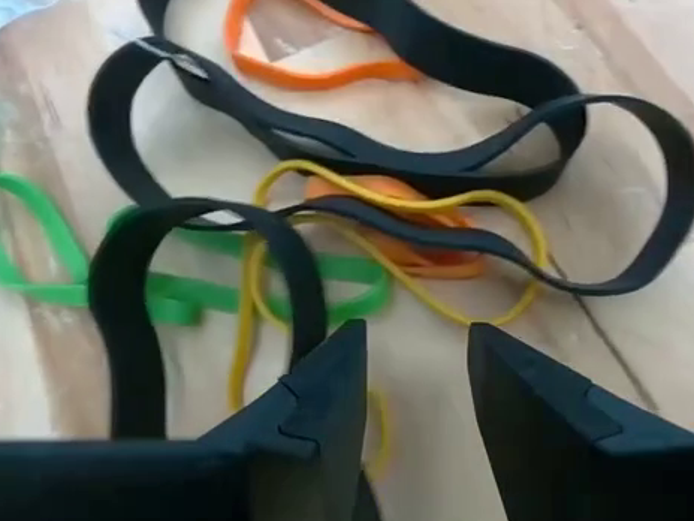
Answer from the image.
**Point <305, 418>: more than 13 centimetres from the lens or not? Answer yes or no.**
no

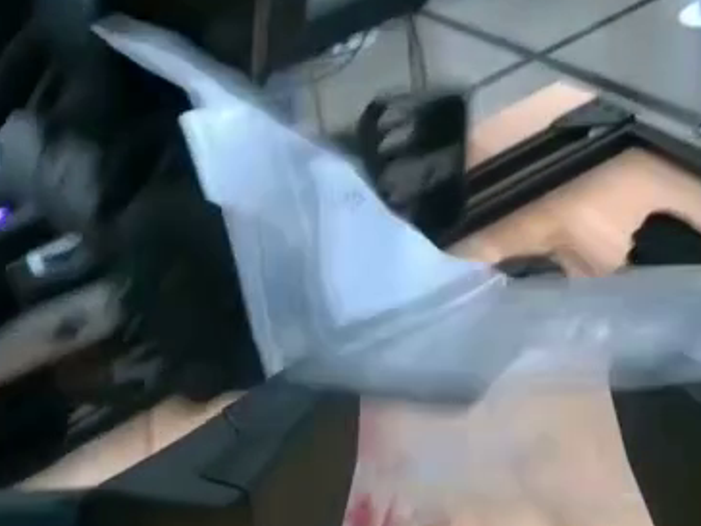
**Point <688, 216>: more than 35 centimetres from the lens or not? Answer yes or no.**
yes

